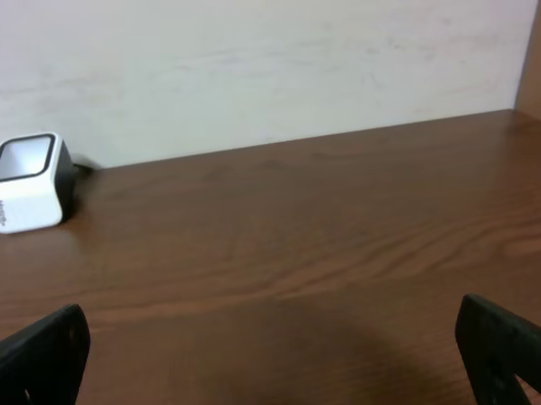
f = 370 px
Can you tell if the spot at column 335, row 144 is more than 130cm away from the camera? nope
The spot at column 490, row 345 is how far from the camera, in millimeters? 82mm
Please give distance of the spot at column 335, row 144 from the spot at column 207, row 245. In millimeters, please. 296mm
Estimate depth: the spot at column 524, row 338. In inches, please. 3in
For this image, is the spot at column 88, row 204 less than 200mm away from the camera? nope
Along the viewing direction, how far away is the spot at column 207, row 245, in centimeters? 39cm
